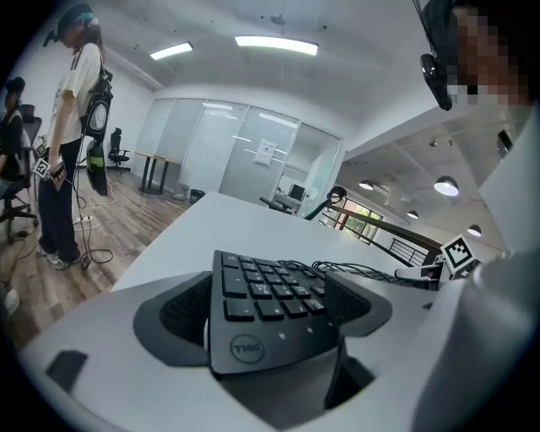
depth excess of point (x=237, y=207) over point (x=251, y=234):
0.21m
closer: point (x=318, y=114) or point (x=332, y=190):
point (x=332, y=190)
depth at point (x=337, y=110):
2.10m
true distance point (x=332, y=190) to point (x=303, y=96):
2.46m
